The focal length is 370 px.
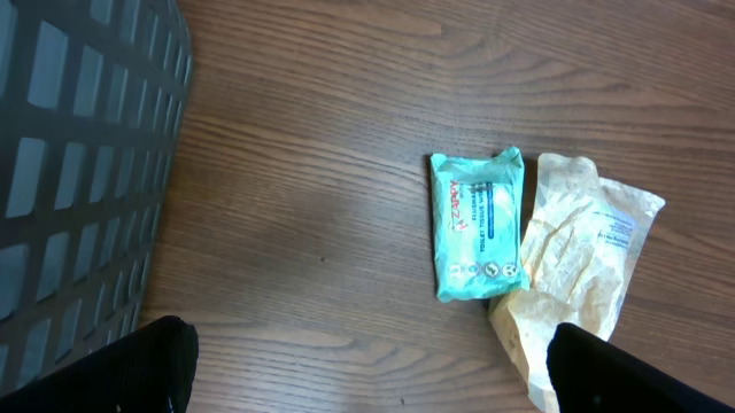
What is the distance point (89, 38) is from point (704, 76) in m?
0.475

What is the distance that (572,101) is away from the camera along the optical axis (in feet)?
1.104

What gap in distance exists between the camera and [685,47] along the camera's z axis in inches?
13.54

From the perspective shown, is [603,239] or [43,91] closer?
[43,91]

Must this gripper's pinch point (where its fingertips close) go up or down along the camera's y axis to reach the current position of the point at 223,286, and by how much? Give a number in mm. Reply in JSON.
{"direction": "down", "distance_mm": 33}

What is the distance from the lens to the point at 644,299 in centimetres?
36.3

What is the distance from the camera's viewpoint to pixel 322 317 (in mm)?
329

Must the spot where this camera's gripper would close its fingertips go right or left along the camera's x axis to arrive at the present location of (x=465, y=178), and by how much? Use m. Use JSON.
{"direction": "right", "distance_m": 0.081}

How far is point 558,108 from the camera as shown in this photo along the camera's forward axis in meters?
0.336

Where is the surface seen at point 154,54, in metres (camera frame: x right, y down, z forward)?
(-0.117, -0.083, 0.200)

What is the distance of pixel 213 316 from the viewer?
0.319m

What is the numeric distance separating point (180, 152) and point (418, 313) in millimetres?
247

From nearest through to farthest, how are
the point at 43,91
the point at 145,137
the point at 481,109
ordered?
1. the point at 43,91
2. the point at 145,137
3. the point at 481,109

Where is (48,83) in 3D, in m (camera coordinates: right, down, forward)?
(-0.103, -0.040, 0.119)

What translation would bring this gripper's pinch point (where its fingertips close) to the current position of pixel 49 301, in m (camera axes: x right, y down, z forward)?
(-0.128, 0.004, 0.053)

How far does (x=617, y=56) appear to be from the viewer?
13.29 inches

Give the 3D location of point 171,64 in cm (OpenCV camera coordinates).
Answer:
(-12.5, -9.0, 23.3)

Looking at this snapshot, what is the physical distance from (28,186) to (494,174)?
28.8cm

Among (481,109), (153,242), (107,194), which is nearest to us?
(107,194)

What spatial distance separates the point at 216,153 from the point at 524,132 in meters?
0.268

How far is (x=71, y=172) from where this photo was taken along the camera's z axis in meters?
0.144

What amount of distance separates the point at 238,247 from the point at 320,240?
0.070 metres

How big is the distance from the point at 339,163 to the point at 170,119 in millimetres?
130

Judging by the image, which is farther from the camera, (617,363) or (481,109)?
(481,109)

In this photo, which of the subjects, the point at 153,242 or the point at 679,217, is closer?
the point at 153,242

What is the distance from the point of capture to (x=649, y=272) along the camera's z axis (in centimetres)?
36.1

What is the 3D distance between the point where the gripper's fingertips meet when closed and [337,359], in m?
0.262
